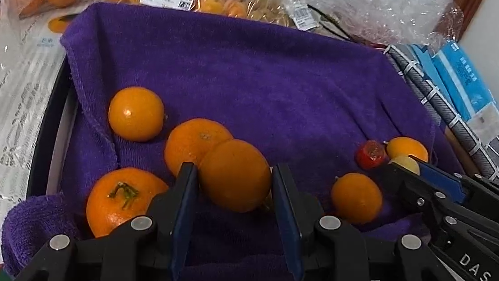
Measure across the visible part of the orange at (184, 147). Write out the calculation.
Physical span ≈ 3.6 cm
Edge pixels: (166, 162), (217, 122)
Span in pixels = √((217 − 166)² + (162 − 122)²) = 65 px
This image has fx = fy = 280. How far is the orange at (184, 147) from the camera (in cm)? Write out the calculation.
Depth = focal length × physical span / span in pixels = 280 × 3.6 / 65 = 15.5 cm
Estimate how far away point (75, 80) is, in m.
0.150
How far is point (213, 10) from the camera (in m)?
0.277
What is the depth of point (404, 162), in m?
0.165
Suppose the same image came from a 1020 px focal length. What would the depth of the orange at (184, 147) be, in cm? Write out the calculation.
Depth = focal length × physical span / span in pixels = 1020 × 3.6 / 65 = 56.5 cm
